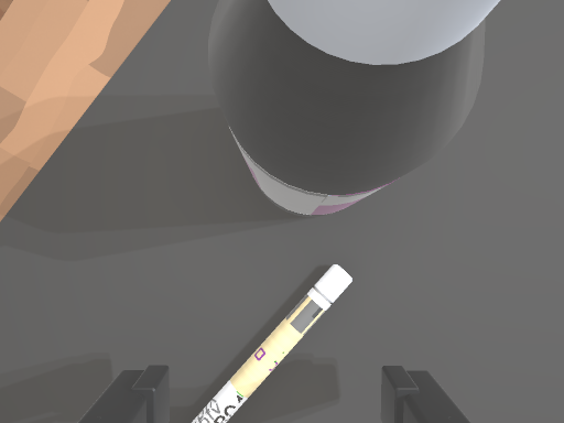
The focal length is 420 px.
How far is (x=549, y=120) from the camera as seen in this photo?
0.564 ft

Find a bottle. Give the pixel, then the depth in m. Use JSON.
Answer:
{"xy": [340, 100], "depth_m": 0.057}

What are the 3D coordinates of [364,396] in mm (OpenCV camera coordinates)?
(32, 72, 165)

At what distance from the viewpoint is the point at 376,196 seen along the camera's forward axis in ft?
0.558

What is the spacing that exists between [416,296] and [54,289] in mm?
144

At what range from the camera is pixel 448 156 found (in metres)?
0.171

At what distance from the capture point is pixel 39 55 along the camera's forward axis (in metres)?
0.176

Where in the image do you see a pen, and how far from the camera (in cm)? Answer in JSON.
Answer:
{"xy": [275, 347], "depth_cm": 15.7}

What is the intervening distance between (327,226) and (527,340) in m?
0.090

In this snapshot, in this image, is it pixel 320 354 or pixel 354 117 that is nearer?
pixel 354 117

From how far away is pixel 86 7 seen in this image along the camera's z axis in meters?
0.177

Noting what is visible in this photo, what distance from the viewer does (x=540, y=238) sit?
0.168m

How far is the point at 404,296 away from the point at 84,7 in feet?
0.582

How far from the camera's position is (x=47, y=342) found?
6.57 inches

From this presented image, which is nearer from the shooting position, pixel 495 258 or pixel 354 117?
pixel 354 117

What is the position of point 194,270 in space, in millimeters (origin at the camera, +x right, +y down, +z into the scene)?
(-35, 23, 168)

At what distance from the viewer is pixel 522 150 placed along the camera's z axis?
6.73 inches

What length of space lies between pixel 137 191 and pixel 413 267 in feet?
0.376
